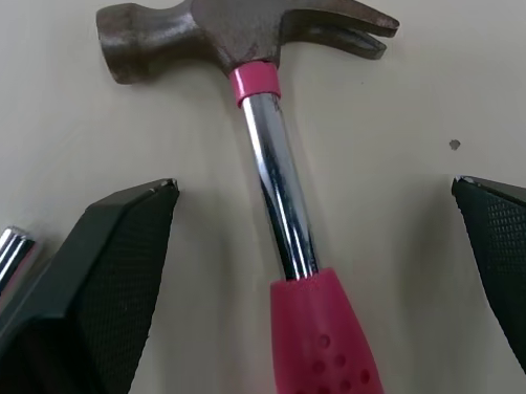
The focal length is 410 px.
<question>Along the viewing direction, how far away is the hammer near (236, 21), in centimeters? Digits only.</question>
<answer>11</answer>
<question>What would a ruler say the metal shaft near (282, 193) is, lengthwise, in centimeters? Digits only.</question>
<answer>5</answer>
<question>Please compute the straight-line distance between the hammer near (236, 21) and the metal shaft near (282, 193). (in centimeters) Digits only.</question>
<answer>5</answer>
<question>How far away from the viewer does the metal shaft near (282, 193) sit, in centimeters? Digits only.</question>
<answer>10</answer>
